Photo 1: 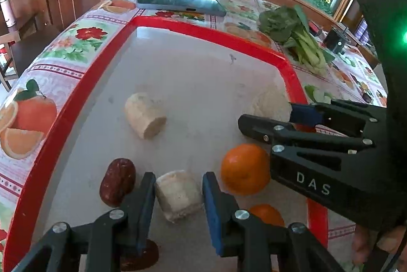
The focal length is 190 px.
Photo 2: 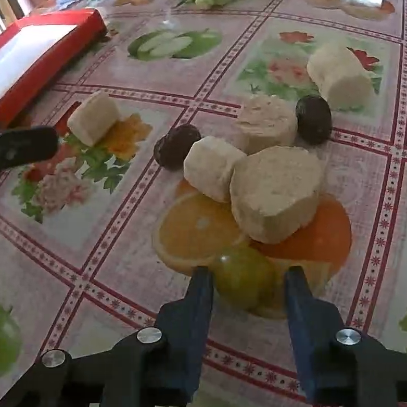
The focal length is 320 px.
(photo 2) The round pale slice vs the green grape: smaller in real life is the green grape.
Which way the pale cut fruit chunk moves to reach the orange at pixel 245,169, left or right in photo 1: right.
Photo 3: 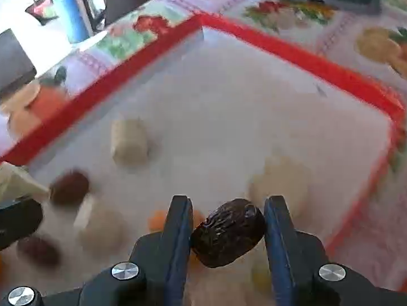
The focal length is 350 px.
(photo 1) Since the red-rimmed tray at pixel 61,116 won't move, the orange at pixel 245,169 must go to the left in the image to meet it.
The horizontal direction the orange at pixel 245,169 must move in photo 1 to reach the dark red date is left.
